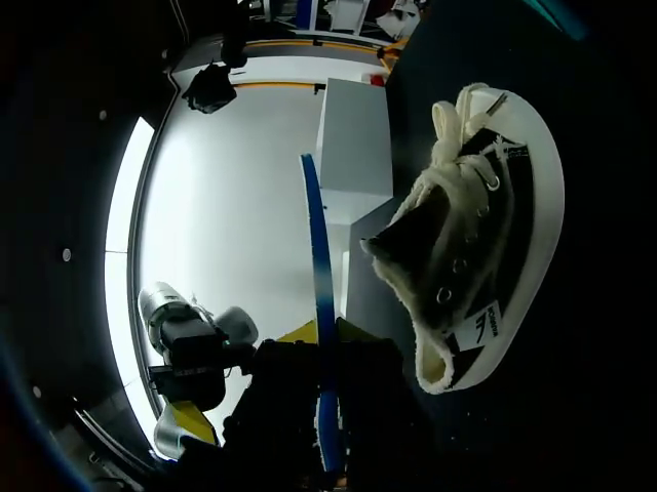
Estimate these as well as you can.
- Which is nearer to the camera, would you say: the surface at (161,204) or the shoe at (472,257)?
(A) the shoe at (472,257)
(B) the surface at (161,204)
- (A)
- Is it the surface at (242,88) or the surface at (382,208) that's closer to the camera?
(A) the surface at (382,208)
(B) the surface at (242,88)
- (A)
- i need the depth for the surface at (352,118)
(A) 161.0 centimeters
(B) 39.2 centimeters
(C) 79.5 centimeters
(D) 19.4 centimeters
- (B)
- Give the 3D distance separating the surface at (161,204) and the shoe at (472,257).
(A) 215.2 centimeters
(B) 106.8 centimeters
(C) 433.6 centimeters
(D) 53.0 centimeters
- (A)
- distance camera the surface at (374,153)
(A) 86.3 centimeters
(B) 39.4 centimeters
- (B)
- What depth does the camera see the surface at (258,214) at?
(A) 157.3 centimeters
(B) 290.3 centimeters
(C) 989.3 centimeters
(D) 535.9 centimeters
- (A)
